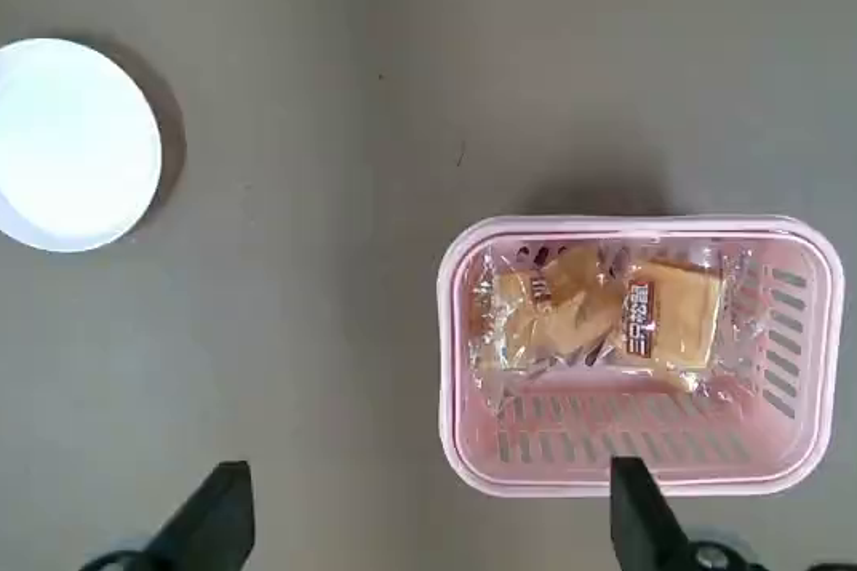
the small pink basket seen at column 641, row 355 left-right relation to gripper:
right
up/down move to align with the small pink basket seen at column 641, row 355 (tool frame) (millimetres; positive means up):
-65
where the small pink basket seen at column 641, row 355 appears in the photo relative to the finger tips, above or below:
above
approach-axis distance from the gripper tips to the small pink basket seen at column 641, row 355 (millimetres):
309
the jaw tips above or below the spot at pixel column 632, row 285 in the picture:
below
